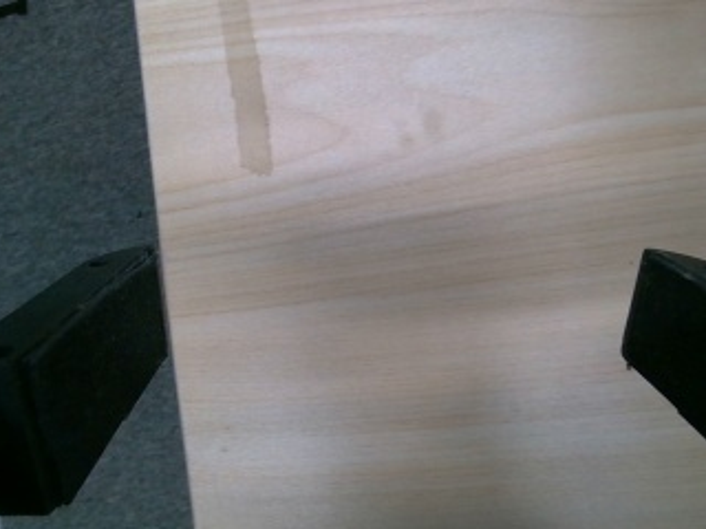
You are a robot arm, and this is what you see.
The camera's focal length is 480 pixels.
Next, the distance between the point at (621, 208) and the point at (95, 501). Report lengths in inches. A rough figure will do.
About 37 inches
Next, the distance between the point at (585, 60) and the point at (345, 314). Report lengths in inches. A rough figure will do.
About 4 inches
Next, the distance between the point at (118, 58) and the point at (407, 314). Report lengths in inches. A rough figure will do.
About 34 inches
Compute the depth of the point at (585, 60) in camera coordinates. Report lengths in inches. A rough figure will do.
About 5 inches
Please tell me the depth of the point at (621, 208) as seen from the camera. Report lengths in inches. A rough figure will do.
About 5 inches
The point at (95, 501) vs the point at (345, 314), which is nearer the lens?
The point at (345, 314)
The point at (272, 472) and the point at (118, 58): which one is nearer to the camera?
The point at (272, 472)
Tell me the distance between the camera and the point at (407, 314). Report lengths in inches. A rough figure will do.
About 5 inches
